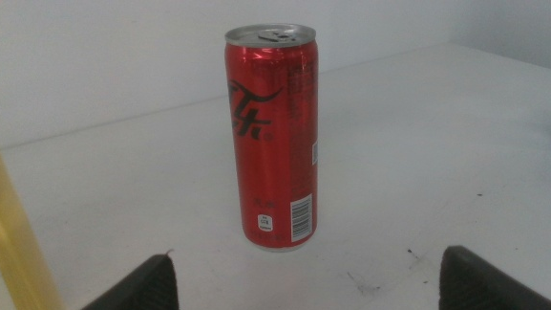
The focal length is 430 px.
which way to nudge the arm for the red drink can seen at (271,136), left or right Left.
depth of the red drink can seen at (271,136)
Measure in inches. 10.4 inches.
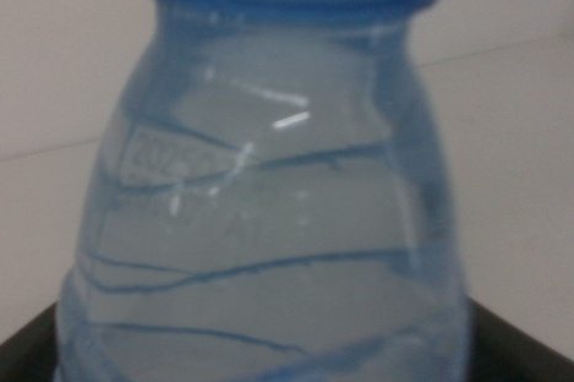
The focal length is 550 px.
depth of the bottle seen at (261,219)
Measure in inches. 11.1 inches.
